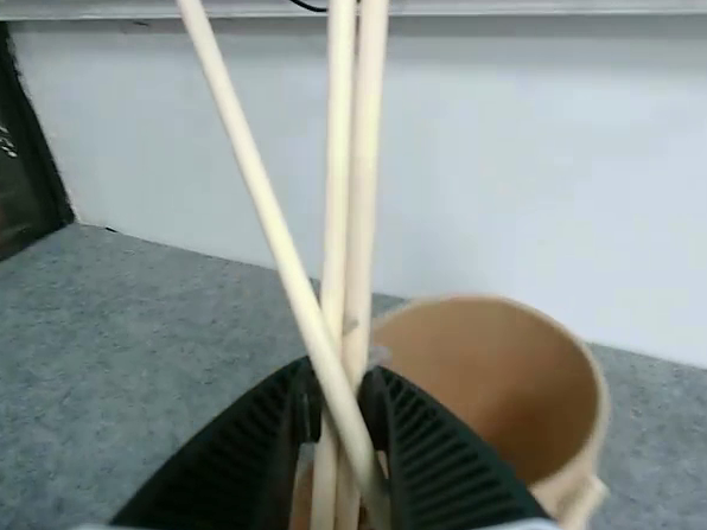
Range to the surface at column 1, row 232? roughly 22.8 in
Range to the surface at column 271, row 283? roughly 19.9 in
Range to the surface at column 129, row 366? roughly 16.7 in
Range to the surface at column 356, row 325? roughly 4.8 in
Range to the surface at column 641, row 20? roughly 11.6 in
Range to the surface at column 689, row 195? roughly 12.9 in
